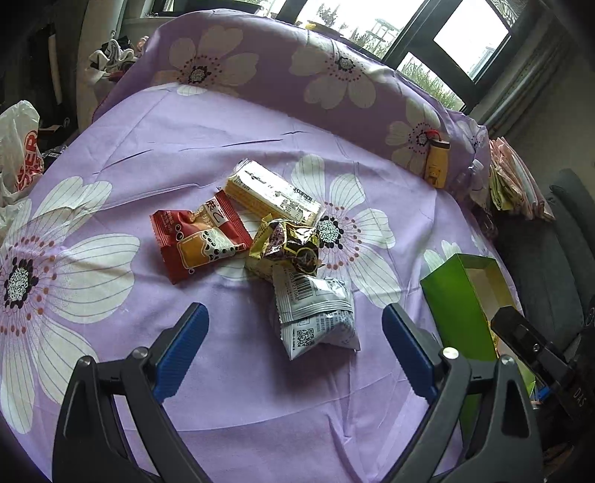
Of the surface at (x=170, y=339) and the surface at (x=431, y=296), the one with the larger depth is the surface at (x=431, y=296).
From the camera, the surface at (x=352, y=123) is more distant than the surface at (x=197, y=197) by twenty-seven centimetres.
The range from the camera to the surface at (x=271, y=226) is eighteen centimetres.
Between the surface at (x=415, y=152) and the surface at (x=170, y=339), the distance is sixty-seven centimetres.
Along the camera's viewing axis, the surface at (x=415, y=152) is fifty-five centimetres out.
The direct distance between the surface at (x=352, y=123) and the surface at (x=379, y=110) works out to eight centimetres.
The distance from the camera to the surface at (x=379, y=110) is forty-seven centimetres.
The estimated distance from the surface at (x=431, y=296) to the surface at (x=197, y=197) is thirty-one centimetres.
